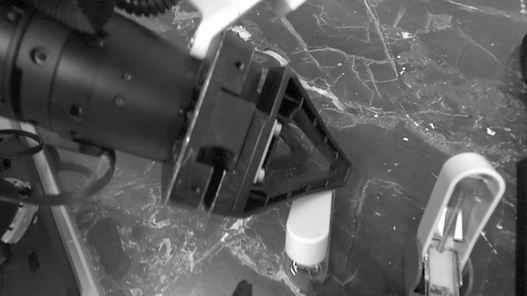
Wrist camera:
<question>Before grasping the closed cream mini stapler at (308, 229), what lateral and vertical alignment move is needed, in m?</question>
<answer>0.017 meters right and 0.001 meters up</answer>
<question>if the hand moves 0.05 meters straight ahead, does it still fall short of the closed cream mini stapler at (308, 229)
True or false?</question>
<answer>false</answer>
